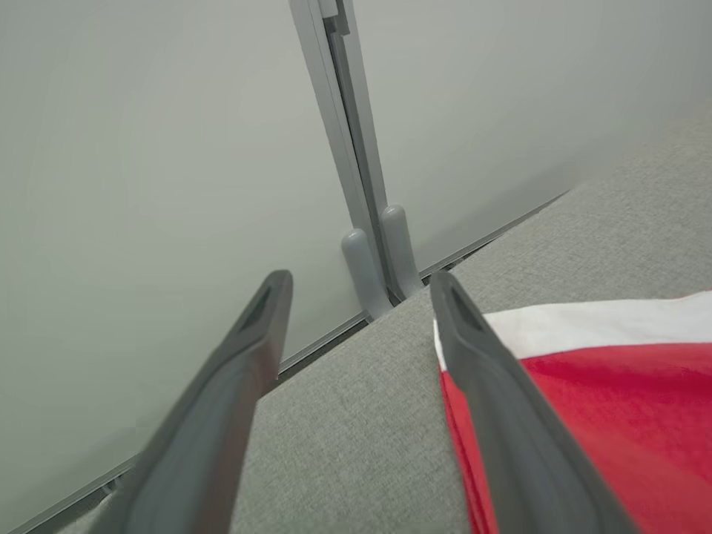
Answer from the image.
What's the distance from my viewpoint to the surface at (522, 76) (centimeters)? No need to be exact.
47 centimeters

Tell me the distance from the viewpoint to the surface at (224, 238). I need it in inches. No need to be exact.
16 inches

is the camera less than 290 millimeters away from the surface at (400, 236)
nope

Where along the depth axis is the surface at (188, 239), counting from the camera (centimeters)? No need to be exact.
38 centimeters

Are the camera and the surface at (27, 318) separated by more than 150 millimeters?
yep

